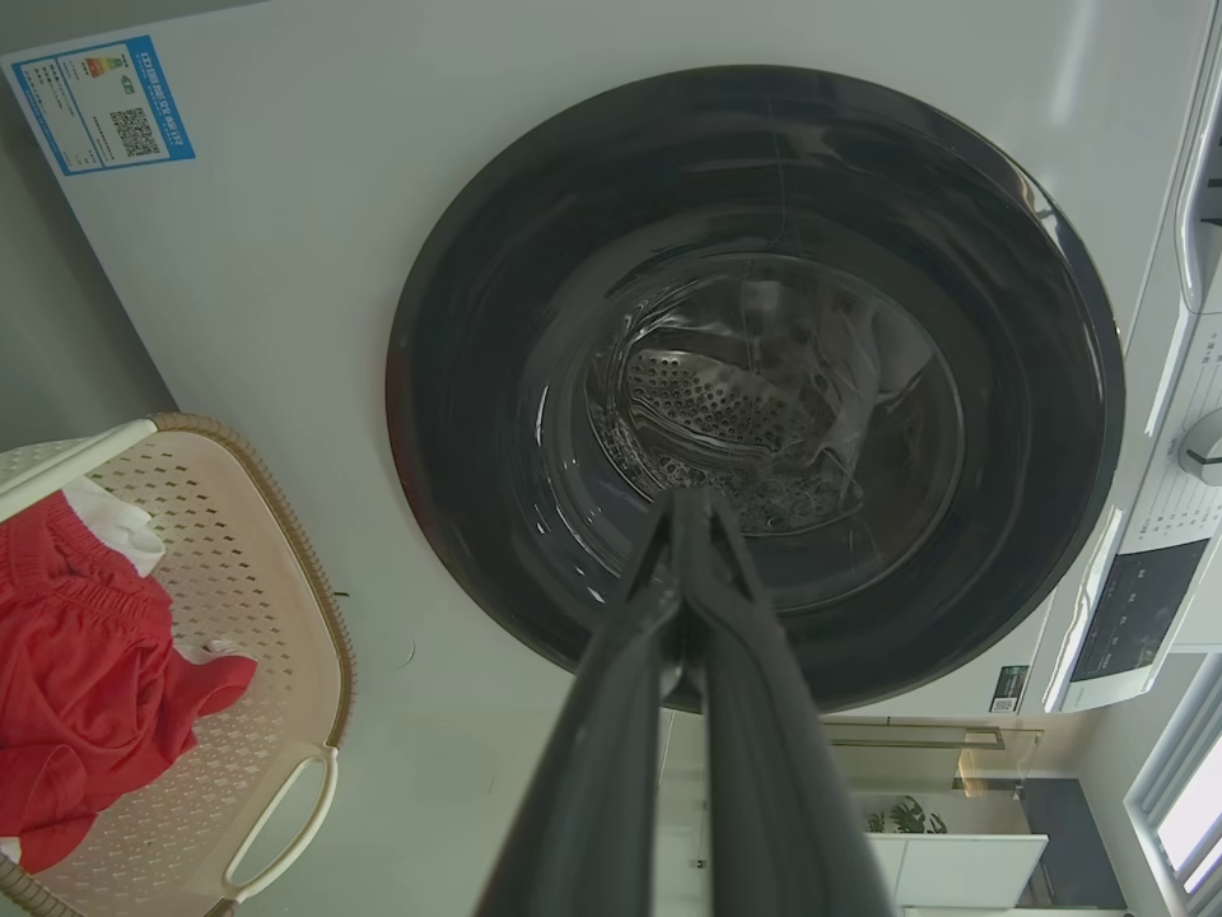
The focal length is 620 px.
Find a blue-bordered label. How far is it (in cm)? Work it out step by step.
Pixel: (98, 93)
Edge pixels: (89, 48), (115, 167)
Span in the image = sqrt((115 - 89)^2 + (167 - 48)^2) = 122 px
Physical span ≈ 6.7 cm
Distance from the camera = focal length * physical span / span in the image = 620 * 6.7 / 122 = 34.0 cm
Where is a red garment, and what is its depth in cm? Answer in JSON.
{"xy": [52, 696], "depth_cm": 35.1}
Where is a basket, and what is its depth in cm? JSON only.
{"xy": [154, 861], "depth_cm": 39.1}
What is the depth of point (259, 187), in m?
0.375
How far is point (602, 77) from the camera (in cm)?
32.8
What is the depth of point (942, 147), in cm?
31.2
